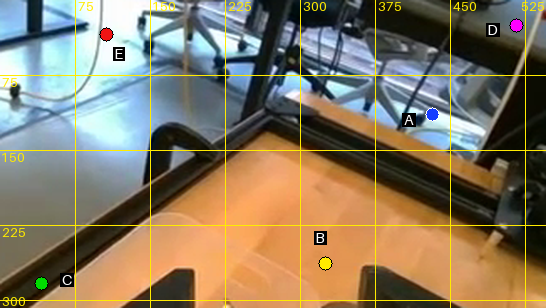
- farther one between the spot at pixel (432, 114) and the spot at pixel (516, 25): the spot at pixel (432, 114)
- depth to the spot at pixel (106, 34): 3.13 meters
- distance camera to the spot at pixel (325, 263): 0.54 meters
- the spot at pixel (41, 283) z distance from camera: 0.40 meters
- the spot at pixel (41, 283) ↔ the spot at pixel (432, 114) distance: 2.80 meters
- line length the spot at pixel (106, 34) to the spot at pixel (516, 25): 2.59 meters
